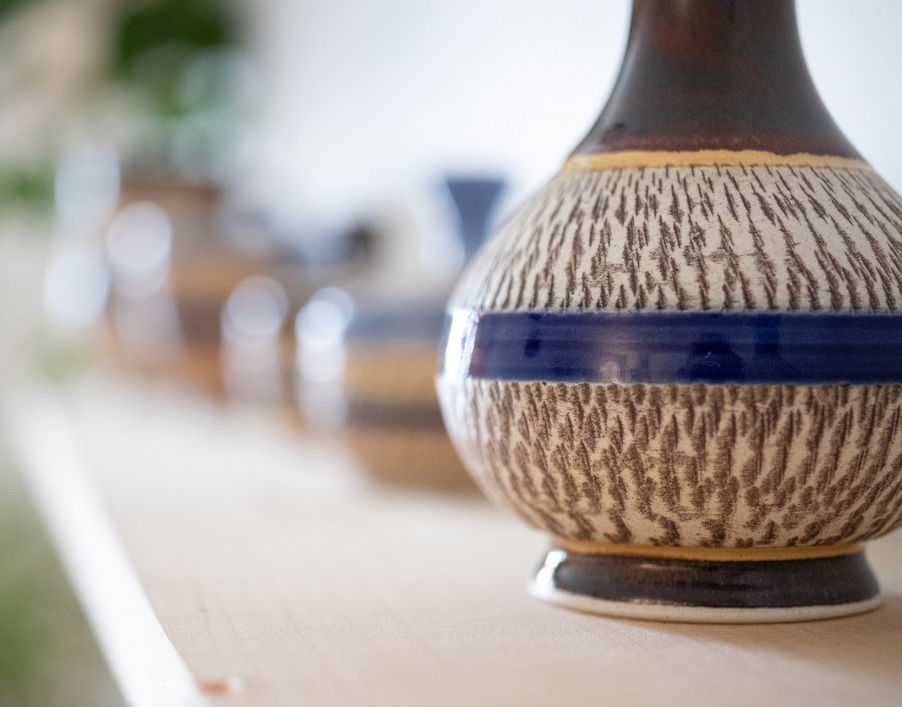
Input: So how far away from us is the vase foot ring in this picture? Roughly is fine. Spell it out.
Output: Forty centimetres
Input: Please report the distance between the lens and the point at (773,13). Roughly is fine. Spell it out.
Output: Forty-two centimetres
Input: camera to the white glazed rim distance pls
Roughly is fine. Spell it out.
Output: Forty centimetres
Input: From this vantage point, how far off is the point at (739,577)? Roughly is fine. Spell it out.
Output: Forty centimetres
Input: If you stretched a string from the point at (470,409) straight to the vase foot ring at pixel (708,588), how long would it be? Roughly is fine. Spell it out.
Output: Seven centimetres
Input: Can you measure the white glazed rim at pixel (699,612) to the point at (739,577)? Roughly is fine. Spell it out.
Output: One centimetre
